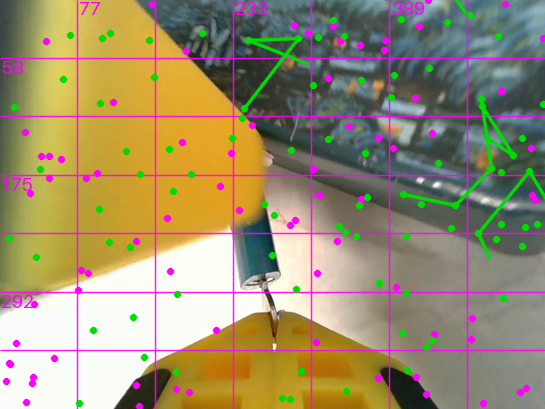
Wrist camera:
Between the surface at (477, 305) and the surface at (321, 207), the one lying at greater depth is the surface at (321, 207).
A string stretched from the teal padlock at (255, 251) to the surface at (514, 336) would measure 7.6 cm.
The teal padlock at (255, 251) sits 9.1 cm from the camera.
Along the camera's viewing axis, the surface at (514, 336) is 9.3 cm out.
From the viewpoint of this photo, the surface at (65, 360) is 21.9 cm away.
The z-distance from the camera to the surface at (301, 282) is 13.3 cm.
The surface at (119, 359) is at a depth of 18.8 cm.
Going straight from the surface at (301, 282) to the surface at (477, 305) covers 6.0 cm.
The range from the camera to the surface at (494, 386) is 9.3 cm.
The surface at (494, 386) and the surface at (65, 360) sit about 24.0 cm from each other.
